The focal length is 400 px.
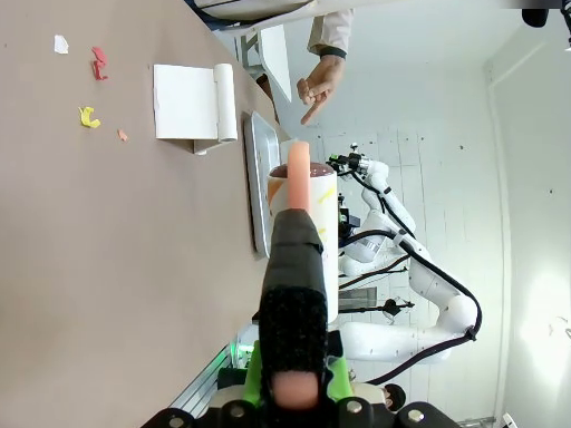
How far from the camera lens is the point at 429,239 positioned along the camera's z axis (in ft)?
13.161

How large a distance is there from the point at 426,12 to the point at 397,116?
48.69 inches

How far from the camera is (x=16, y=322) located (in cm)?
24.1

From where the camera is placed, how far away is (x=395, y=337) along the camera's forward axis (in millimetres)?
1079

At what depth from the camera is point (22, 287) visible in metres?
0.253

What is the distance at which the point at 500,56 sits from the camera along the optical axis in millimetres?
3417

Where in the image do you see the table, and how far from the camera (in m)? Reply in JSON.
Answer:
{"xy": [19, 234], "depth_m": 0.255}

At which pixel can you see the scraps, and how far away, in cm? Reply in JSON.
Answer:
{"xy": [88, 118], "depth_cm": 35.2}

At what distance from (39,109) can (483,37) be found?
3922mm

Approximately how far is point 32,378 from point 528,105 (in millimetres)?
3788

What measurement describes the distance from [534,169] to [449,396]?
8.487 ft

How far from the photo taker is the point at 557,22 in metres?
2.284

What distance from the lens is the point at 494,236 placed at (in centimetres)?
382.8

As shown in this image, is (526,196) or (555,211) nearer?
(555,211)

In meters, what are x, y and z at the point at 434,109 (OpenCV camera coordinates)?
(1.564, -1.097, 3.971)

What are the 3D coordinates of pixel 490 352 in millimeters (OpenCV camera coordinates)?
(2241, 1477, 3839)

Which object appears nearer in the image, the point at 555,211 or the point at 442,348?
the point at 442,348

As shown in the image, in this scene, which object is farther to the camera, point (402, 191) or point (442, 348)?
point (402, 191)

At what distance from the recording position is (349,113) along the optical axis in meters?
4.189
